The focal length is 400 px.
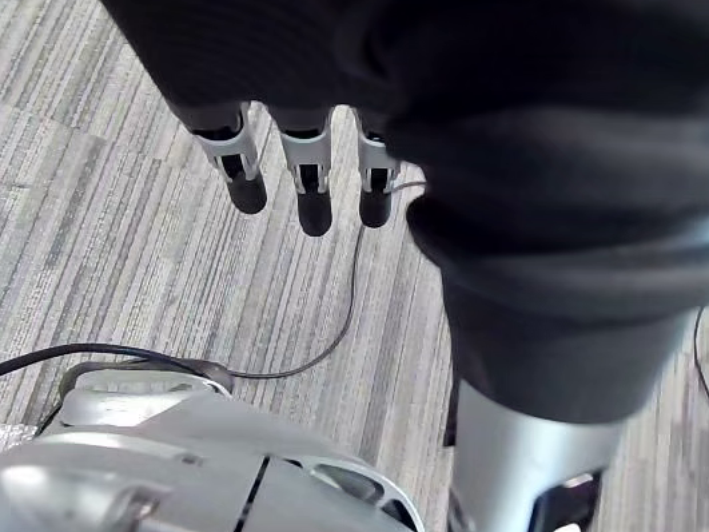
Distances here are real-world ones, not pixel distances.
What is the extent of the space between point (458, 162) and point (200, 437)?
0.725 ft

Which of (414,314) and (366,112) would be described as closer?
(366,112)

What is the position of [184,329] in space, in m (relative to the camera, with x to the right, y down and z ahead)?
(-0.236, 0.089, 0.561)

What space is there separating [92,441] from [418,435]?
0.61 meters

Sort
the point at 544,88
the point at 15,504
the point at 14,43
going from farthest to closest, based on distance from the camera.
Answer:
the point at 14,43 > the point at 15,504 > the point at 544,88

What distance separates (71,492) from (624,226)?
0.501 ft

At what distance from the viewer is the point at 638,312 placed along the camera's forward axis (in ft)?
0.20

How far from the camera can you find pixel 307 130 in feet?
0.46

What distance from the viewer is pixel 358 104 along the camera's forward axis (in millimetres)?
80

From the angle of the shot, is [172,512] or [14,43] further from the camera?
[14,43]

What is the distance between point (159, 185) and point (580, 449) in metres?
0.60

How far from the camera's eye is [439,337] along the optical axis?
2.326ft

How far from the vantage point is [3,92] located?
1.654ft

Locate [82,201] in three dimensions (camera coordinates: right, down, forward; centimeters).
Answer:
(-35.4, -8.3, 53.2)

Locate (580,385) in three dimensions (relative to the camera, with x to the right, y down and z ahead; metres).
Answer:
(0.041, 0.022, 0.071)

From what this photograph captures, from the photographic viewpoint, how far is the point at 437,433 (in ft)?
2.25

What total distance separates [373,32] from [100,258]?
0.58 m

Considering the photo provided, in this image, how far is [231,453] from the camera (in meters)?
0.15

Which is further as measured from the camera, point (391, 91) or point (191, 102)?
point (191, 102)

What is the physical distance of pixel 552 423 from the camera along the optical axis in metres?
0.08

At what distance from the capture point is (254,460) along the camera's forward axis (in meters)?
0.15

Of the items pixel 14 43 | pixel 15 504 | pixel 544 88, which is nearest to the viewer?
pixel 544 88

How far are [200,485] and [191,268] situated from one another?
48.3cm
